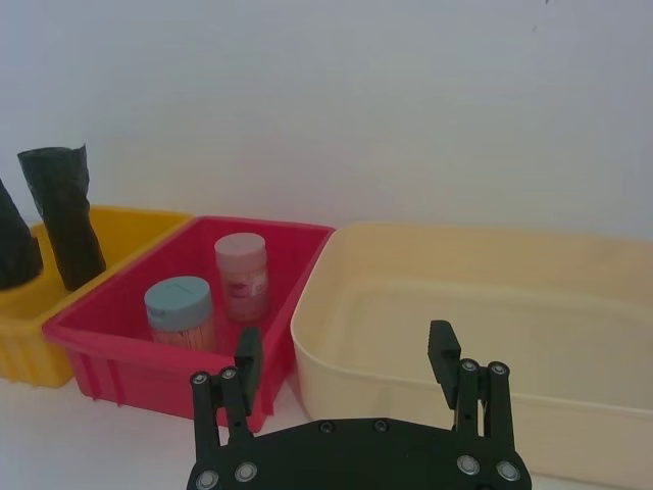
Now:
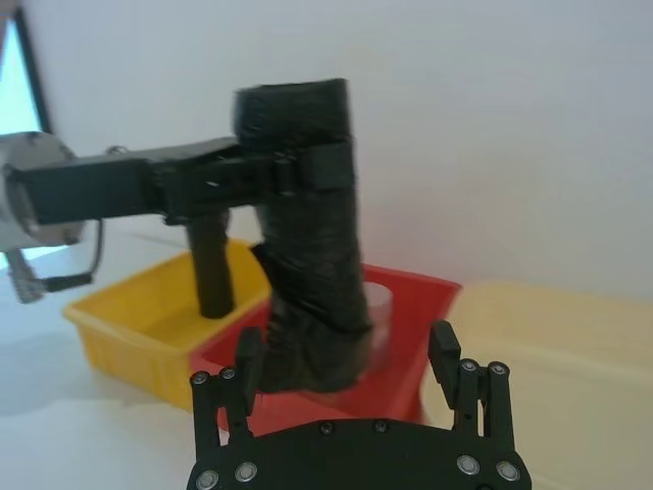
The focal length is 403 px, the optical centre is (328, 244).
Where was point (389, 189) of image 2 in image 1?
[259, 139]
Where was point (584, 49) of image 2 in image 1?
out of view
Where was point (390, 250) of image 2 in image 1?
[267, 202]
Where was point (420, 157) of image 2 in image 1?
[287, 104]
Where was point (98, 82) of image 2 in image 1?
out of view
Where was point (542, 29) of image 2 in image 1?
out of view
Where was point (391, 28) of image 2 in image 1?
out of view
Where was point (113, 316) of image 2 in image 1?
out of view
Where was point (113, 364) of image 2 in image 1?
out of view
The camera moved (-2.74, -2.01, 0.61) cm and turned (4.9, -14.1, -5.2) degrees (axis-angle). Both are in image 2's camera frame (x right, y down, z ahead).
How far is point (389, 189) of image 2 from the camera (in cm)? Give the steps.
Match in image 1: (259, 139)
Lens distortion: small
With the camera's turn undone = (259, 139) rotated by (-4.9, 14.1, 5.2) degrees = (367, 175)
Shift in x = 367 - 389 = -22 px
Pixels from centre = 367 - 328 = 39 px
Depth = (focal length × move right - pixels from centre × move ahead) / shift = (403 × (-2.74) - 39 × 0.61) / (-22) = (-1104.22 - 23.79) / (-22) = -1128.01 / (-22) = 51.3 cm
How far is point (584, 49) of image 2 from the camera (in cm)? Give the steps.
Match in image 1: out of view, so can't triangulate
Estimated depth ≈ 36.8 cm
